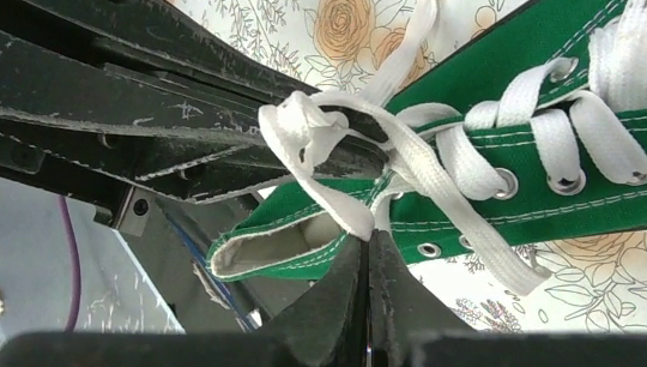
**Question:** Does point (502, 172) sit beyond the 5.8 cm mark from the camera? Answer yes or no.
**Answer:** Yes.

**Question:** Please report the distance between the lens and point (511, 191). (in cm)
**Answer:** I'd estimate 13.9 cm.

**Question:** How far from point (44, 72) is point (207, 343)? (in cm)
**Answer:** About 11.8 cm, straight-line.

